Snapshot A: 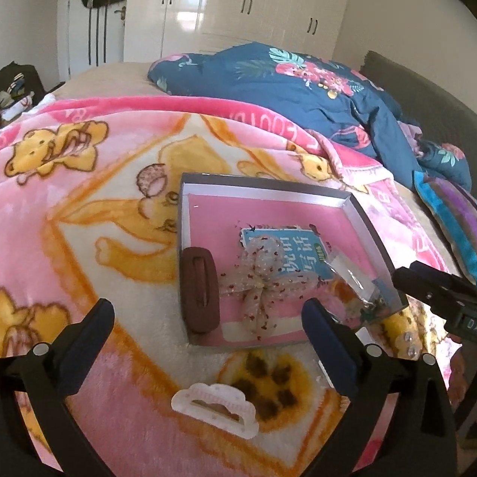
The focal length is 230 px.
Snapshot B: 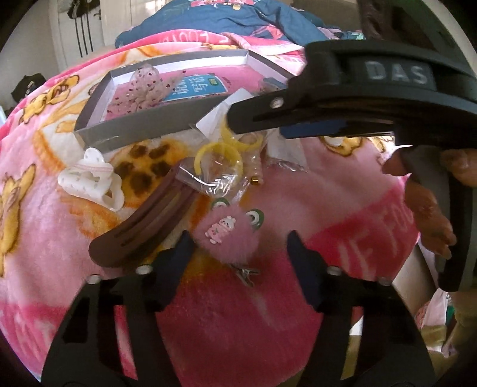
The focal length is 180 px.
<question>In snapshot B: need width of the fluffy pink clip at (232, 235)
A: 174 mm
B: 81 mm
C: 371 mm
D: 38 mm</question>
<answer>D</answer>
